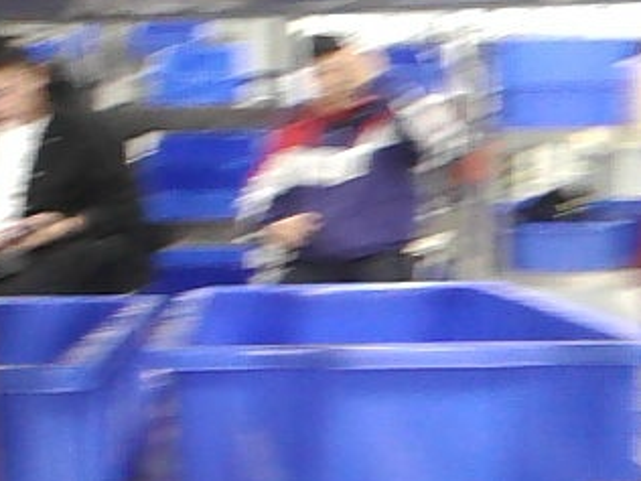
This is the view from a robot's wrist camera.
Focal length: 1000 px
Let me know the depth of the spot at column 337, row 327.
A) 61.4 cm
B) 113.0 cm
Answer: B
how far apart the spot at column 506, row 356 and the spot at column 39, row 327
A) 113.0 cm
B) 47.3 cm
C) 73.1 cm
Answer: B
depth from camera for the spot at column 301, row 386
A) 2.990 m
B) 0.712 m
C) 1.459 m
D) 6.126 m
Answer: B
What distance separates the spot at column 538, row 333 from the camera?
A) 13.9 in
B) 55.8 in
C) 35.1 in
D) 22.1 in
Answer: C
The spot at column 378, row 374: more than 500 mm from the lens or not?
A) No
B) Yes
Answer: B
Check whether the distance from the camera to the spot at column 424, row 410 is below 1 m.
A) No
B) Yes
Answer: B
